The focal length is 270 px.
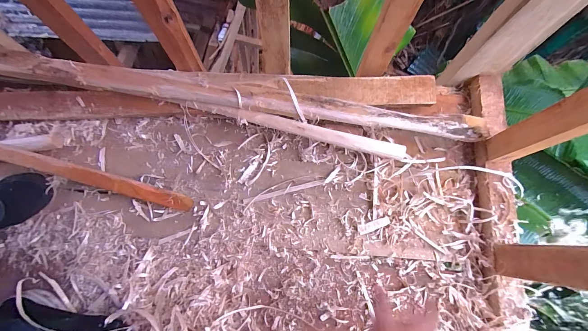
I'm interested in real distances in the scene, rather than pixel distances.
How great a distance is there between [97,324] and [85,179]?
0.836 ft

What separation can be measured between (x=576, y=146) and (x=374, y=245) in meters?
1.01

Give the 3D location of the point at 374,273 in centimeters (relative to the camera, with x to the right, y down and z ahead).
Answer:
(15.0, 20.2, 50.7)

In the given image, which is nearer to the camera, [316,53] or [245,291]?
[245,291]

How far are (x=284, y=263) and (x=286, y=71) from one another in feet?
1.30

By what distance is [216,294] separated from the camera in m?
0.48

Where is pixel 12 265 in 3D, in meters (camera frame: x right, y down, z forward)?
(-0.538, 0.192, 0.517)

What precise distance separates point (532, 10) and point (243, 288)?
2.151 ft

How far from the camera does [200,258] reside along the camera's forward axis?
0.51 m

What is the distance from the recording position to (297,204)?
1.777 feet

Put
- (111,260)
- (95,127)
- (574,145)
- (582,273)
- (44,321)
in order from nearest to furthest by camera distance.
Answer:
(582,273) → (44,321) → (111,260) → (95,127) → (574,145)

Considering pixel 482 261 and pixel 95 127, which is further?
pixel 95 127

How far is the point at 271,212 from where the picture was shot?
0.54m

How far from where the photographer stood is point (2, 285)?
508 mm

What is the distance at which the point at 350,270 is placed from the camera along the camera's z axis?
509mm

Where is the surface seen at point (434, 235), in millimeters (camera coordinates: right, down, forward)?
(272, 136, 524)

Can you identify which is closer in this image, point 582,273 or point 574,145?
point 582,273

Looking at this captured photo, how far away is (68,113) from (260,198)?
44.6cm

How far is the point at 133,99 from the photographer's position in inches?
22.32

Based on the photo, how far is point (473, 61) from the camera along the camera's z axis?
20.68 inches

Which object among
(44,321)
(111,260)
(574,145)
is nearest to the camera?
(44,321)

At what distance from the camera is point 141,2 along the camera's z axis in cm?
44.8

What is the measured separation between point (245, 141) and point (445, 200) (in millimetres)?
421
